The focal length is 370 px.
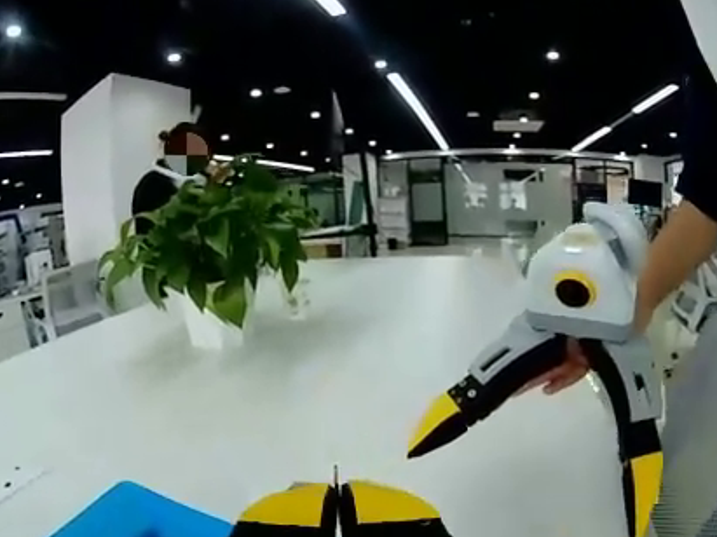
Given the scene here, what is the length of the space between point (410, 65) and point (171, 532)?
4.51 m

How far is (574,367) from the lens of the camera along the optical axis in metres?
0.23

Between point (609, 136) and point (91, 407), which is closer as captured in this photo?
point (91, 407)

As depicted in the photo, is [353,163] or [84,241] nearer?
[353,163]

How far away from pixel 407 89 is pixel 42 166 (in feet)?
17.11

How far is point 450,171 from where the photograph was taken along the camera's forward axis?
570.4 cm

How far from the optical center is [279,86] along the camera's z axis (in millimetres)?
3990

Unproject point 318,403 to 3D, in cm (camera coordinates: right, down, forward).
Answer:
(-4.8, 16.2, 42.1)

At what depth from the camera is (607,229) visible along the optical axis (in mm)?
193

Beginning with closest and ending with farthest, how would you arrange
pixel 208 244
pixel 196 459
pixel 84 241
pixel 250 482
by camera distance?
pixel 250 482, pixel 196 459, pixel 208 244, pixel 84 241

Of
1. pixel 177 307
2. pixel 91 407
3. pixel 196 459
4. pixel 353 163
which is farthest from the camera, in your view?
pixel 353 163

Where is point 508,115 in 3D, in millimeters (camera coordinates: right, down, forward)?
(2388, -2486, 5194)

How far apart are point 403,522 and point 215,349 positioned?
626mm

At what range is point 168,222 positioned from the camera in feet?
1.80

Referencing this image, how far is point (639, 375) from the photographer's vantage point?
0.561 feet

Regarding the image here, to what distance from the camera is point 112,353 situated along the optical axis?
62.7cm

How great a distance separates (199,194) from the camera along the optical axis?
2.032 feet

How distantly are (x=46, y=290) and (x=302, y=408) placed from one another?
2301mm

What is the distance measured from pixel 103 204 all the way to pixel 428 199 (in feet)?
15.09

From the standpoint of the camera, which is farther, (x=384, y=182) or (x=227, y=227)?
(x=384, y=182)

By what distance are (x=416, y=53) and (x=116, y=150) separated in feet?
10.36

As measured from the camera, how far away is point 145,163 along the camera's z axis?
290.0 cm

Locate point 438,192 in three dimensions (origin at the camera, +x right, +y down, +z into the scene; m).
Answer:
(1.282, -1.231, 5.738)
